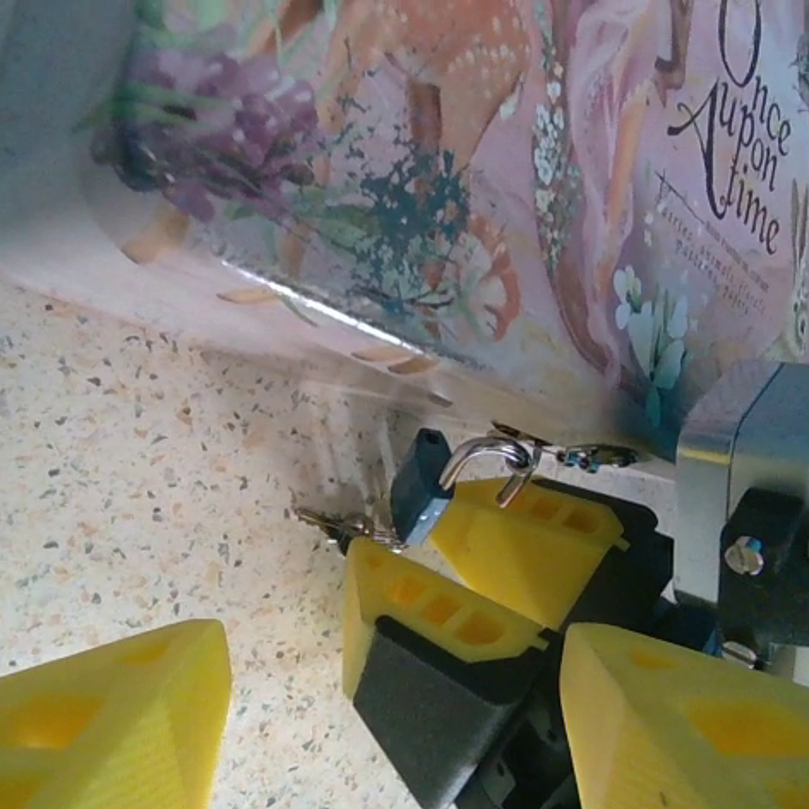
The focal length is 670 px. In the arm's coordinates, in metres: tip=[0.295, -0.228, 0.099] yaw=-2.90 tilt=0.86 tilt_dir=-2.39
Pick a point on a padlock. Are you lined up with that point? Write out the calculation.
Padlock: at (417, 496)
Where the gripper would land if it went straight down: (128, 531)
Offset right in the image ≈ 0.069 m
Offset up in the image ≈ 0.003 m
Image right, in the arm's axes = (cos(yaw), sin(yaw)) = (cos(-2.90), sin(-2.90)) = (-0.971, -0.239)
Image up, in the arm's axes = (-sin(yaw), cos(yaw)) = (0.239, -0.971)
Move = offset right · image right + offset up · image up = 0.069 · (-0.971, -0.239) + 0.003 · (0.239, -0.971) = (-0.066, -0.019) m
New position = tip + move = (0.295, -0.228) + (-0.066, -0.019) = (0.229, -0.247) m
Length of the move = √((-0.066)² + (-0.019)²) = 0.069 m
Lined up (within 0.02 m)? 0.069 ≥ 0.02, so no
